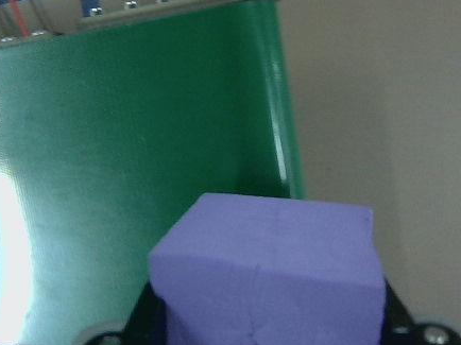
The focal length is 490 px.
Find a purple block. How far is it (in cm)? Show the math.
Pixel: (269, 280)
Edges: (151, 279), (382, 279)
Size in the image = 382 - 151 = 231 px
Actual size ≈ 6.0 cm
Depth = focal length * actual size / size in the image = 490 * 6.0 / 231 = 12.7 cm
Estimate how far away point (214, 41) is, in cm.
19.3
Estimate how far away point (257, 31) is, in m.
0.192
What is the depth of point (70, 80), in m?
0.199
